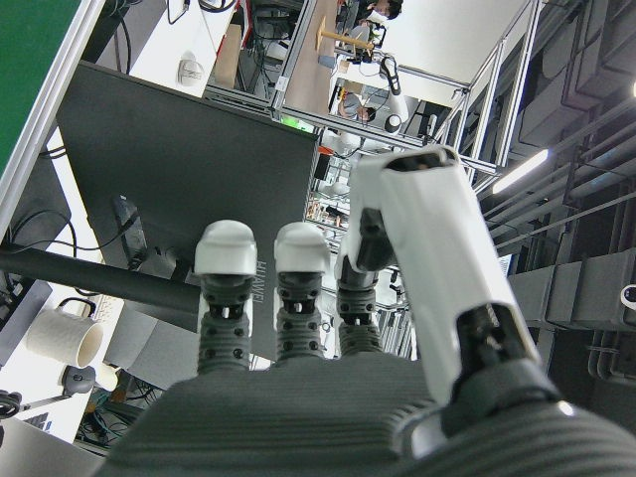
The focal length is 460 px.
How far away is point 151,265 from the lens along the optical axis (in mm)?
714

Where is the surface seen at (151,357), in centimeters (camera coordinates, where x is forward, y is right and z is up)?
(167.3, -60.9, -41.9)

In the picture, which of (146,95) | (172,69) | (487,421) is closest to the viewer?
(487,421)

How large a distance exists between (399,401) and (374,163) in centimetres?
5.9

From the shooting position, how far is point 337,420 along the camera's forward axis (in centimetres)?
9.8

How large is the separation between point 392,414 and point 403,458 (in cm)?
1.4

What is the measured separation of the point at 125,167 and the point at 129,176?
0.01 metres

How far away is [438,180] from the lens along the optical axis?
0.11 metres

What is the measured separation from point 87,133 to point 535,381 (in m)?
0.58

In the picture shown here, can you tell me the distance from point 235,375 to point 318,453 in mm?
40

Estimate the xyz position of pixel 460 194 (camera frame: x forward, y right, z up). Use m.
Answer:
(0.107, 0.033, 0.011)

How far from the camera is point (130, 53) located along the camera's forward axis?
2.323 ft

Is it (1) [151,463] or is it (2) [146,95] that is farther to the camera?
(2) [146,95]

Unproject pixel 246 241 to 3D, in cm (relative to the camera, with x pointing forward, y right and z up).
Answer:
(19.2, -3.0, 0.0)

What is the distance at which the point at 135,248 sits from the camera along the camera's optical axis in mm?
708

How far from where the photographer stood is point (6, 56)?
0.755 feet

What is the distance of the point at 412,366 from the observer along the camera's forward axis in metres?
0.12

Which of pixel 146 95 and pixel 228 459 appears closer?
pixel 228 459

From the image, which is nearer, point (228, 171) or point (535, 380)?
point (535, 380)

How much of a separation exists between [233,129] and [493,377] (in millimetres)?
442

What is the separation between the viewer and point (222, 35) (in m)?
1.26

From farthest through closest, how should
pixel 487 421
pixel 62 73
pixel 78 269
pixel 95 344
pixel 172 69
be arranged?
pixel 172 69 → pixel 95 344 → pixel 78 269 → pixel 62 73 → pixel 487 421

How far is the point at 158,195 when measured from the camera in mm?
587
